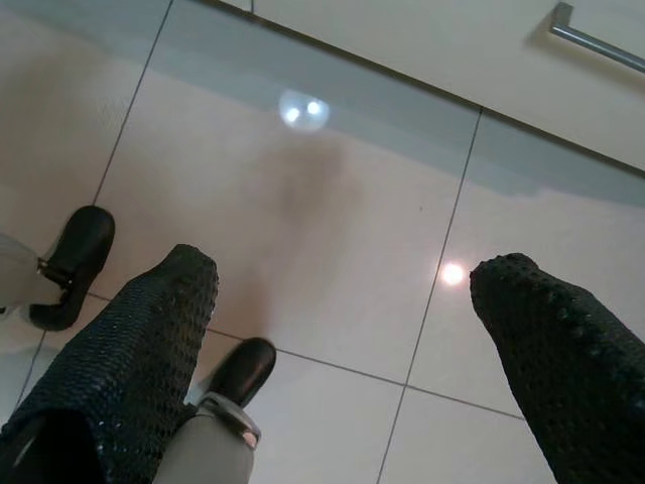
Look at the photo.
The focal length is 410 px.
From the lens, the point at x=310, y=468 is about 0.65 metres away.
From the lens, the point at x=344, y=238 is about 0.67 metres away.
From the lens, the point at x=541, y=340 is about 0.07 metres away.
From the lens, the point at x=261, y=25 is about 0.66 metres away.
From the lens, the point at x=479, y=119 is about 0.72 metres away.
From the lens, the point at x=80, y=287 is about 0.58 metres away.
